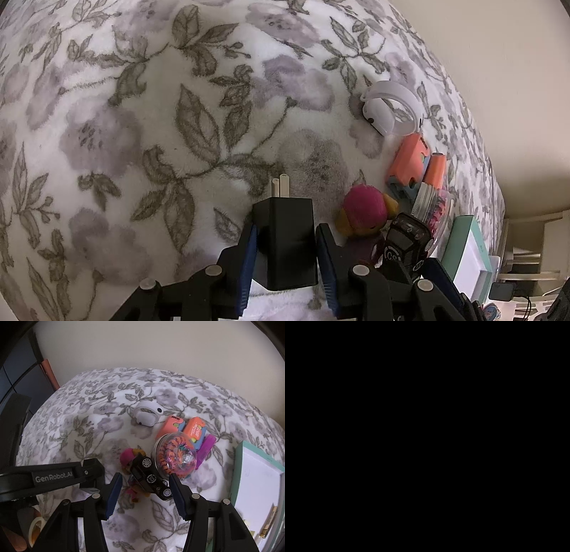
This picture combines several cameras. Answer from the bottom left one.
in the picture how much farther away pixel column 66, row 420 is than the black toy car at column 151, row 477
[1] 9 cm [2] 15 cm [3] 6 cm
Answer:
2
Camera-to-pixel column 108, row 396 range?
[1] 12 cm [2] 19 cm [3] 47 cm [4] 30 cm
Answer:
4
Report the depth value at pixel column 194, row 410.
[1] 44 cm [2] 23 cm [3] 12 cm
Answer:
2
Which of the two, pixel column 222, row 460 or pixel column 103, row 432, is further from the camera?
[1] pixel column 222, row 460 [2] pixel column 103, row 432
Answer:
2
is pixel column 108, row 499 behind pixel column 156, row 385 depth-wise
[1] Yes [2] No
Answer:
2
